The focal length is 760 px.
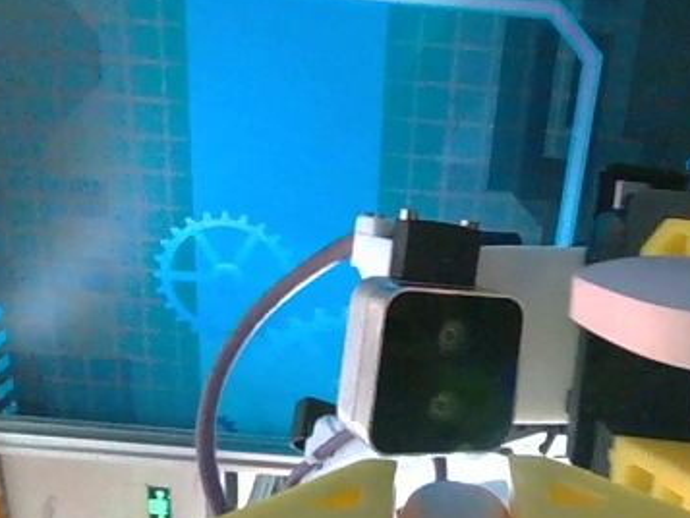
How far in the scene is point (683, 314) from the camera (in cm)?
10.0

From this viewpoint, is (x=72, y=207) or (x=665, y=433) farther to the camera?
(x=72, y=207)

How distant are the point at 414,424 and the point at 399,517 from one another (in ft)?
0.325

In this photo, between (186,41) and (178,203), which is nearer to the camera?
(186,41)

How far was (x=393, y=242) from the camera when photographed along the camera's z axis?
0.670 feet

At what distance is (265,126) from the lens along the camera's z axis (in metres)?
0.763

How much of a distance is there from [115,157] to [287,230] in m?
0.188

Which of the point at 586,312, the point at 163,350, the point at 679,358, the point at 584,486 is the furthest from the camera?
the point at 163,350

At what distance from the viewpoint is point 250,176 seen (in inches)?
31.05

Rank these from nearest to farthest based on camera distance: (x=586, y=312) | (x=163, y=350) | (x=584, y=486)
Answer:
1. (x=584, y=486)
2. (x=586, y=312)
3. (x=163, y=350)

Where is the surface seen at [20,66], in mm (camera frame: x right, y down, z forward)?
(-314, -188, 768)

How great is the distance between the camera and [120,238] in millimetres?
837

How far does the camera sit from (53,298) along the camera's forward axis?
34.67 inches

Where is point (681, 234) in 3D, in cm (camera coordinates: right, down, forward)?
(7.5, -0.5, 16.1)

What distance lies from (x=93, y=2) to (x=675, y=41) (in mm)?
552

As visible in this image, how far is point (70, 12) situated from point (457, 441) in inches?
26.68

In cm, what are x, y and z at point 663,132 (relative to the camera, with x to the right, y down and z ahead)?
(31.6, -12.5, 71.3)

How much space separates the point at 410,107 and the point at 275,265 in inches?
8.93

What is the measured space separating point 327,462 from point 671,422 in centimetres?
31.1

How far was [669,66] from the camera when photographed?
685mm

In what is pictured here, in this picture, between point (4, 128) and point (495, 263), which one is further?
point (4, 128)

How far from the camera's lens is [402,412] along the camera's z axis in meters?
0.186

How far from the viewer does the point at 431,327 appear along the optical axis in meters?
0.187
